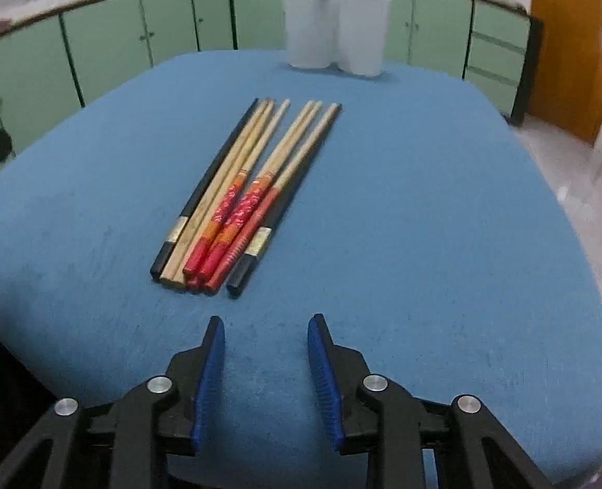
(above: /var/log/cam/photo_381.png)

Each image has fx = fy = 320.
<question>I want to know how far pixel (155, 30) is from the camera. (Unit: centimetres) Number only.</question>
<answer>136</answer>
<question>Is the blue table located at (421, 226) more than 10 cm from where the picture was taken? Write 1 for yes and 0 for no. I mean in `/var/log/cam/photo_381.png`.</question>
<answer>1</answer>
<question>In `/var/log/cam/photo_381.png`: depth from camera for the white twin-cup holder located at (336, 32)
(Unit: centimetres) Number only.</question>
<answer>37</answer>
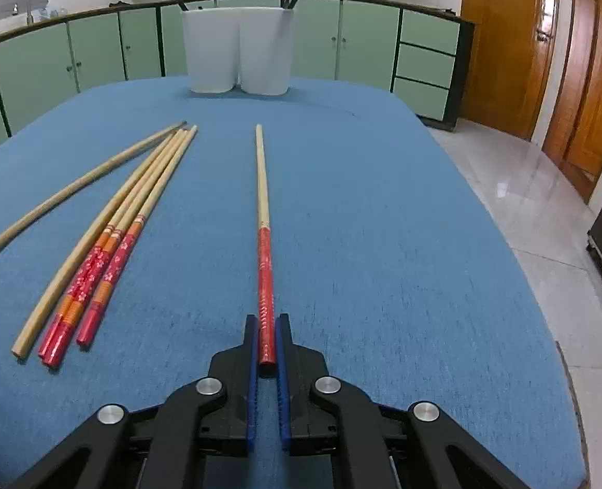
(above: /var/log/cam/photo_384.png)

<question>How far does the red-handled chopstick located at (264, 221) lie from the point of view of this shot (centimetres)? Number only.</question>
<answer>18</answer>
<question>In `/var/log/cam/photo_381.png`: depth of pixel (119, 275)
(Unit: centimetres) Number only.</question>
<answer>15</answer>
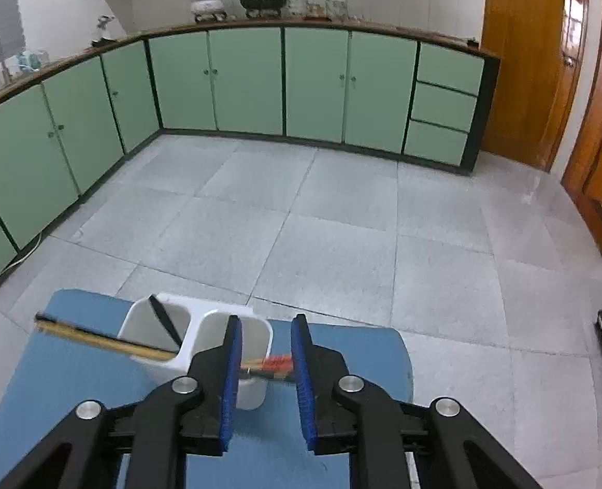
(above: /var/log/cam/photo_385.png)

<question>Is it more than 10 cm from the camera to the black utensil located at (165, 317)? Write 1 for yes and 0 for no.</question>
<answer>1</answer>
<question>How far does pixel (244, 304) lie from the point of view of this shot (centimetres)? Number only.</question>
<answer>107</answer>
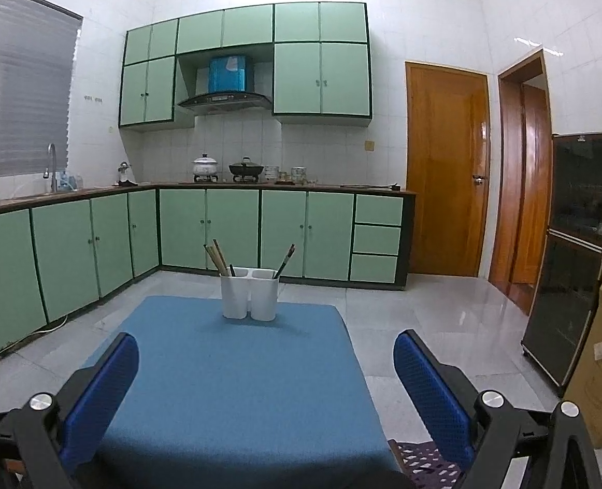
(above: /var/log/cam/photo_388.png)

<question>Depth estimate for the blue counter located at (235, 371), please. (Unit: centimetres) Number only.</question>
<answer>59</answer>
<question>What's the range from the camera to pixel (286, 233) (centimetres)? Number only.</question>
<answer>251</answer>
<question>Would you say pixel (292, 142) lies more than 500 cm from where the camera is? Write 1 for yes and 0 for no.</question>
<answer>0</answer>
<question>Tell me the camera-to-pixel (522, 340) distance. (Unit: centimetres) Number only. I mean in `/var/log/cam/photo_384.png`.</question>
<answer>13</answer>
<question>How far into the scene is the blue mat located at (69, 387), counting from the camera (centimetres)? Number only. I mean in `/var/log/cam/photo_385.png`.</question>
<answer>32</answer>
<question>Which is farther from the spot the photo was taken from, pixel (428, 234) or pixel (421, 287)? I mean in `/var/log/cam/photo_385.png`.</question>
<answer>pixel (428, 234)</answer>
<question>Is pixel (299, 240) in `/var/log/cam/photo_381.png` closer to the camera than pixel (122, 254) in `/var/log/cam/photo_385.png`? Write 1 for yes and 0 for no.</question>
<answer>1</answer>
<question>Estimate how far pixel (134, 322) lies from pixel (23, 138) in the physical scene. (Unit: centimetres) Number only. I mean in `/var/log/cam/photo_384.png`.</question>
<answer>40</answer>
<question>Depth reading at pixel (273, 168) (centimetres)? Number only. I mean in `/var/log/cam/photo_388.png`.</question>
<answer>258</answer>
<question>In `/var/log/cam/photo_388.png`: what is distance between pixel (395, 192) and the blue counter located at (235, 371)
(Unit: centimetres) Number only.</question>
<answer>205</answer>
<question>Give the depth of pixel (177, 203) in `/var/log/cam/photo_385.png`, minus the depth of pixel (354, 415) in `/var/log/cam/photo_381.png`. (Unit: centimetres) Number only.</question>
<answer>141</answer>
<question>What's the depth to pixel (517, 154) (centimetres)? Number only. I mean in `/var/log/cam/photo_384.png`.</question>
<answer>184</answer>
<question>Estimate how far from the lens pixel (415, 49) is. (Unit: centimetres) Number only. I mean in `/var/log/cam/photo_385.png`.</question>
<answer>136</answer>
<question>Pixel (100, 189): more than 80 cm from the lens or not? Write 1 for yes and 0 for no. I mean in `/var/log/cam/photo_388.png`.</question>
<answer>1</answer>
